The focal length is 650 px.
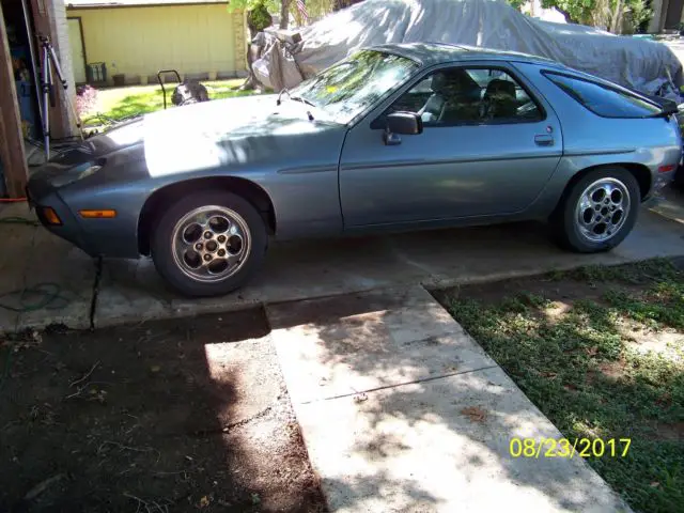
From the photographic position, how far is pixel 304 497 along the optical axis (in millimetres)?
2855

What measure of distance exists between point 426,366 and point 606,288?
199 cm

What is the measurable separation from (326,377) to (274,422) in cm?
47

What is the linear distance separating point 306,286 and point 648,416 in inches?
96.3

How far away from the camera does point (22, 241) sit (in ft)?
18.3

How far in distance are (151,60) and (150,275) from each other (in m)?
20.1

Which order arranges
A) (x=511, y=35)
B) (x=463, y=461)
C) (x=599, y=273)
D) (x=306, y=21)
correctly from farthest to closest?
(x=306, y=21), (x=511, y=35), (x=599, y=273), (x=463, y=461)

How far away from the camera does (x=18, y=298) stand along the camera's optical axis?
4.50m

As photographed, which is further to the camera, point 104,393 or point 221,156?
point 221,156

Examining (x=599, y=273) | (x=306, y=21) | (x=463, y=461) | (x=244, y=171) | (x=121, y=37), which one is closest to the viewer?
(x=463, y=461)

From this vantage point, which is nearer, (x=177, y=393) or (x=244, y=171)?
(x=177, y=393)

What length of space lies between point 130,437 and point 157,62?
2205cm

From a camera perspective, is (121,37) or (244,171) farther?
(121,37)

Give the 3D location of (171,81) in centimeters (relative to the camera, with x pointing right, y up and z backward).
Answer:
(-594, 609, -2259)

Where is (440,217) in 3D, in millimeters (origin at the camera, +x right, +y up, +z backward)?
(758, 299, -4969)

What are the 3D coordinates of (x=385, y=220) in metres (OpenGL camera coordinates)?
(0.32, 0.26, -4.79)

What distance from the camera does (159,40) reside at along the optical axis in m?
23.1

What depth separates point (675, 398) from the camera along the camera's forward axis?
11.8 feet

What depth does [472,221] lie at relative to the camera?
16.8ft

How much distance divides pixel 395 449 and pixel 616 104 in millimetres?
3834

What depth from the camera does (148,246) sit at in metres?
4.50

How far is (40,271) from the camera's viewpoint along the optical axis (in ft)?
16.3

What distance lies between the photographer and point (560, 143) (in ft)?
16.7
